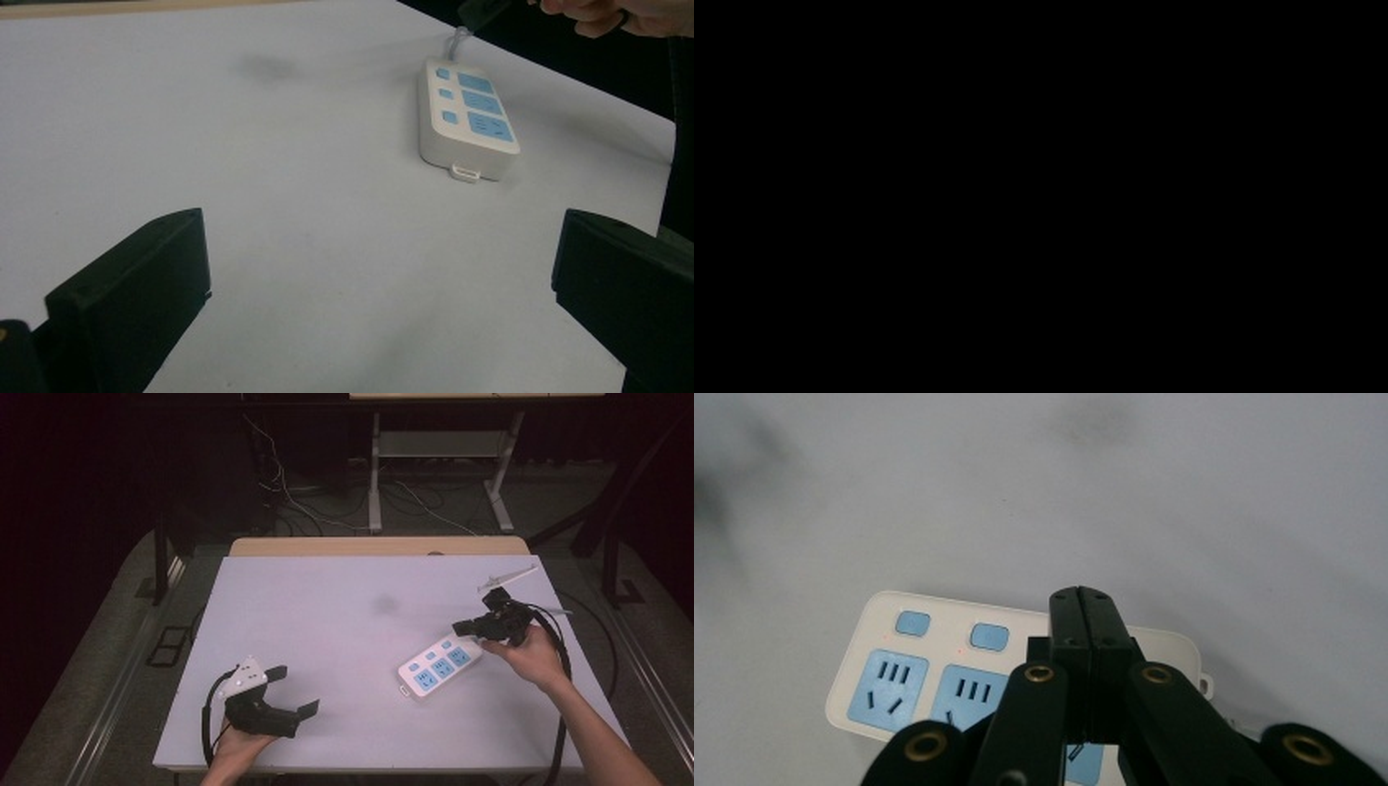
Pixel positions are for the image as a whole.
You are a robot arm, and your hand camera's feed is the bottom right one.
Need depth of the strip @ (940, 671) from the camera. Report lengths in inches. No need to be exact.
6 inches
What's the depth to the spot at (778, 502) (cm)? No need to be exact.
28 centimetres
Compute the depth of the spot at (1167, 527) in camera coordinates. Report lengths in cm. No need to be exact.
20 centimetres
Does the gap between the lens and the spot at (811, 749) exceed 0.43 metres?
no
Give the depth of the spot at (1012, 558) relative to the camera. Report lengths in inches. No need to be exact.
8 inches
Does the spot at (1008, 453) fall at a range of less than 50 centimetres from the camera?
yes
